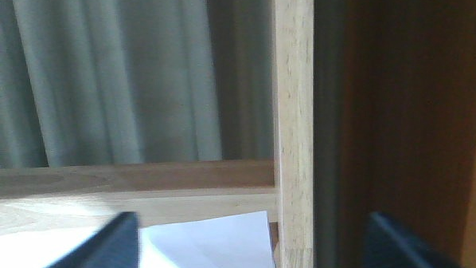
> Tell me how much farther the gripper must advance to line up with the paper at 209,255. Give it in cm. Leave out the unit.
17.6
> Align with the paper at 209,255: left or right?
left
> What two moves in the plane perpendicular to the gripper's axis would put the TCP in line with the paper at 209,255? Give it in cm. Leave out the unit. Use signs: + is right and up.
(-3.5, -13.8)
